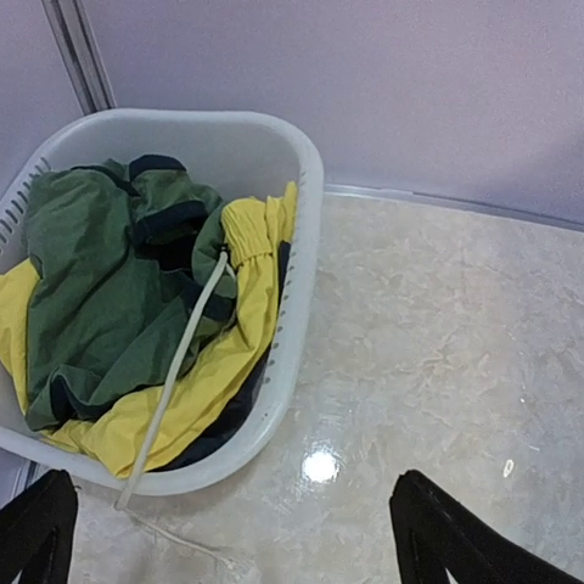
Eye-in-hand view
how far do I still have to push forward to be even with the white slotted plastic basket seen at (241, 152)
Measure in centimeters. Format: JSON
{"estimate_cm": 35.7}

